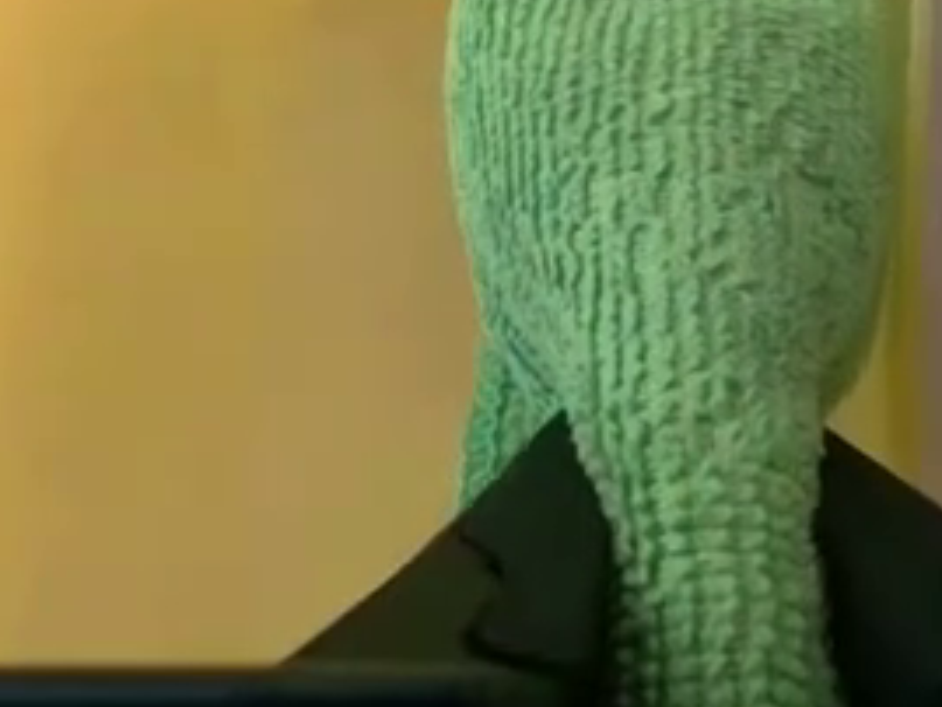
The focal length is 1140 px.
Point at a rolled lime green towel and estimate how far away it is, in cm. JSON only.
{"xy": [674, 71], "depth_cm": 9.2}
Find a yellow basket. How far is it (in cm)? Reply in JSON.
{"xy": [169, 243], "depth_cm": 18.4}
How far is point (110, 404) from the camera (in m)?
0.185
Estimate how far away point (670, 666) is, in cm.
7.1
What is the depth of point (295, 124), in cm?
18.0
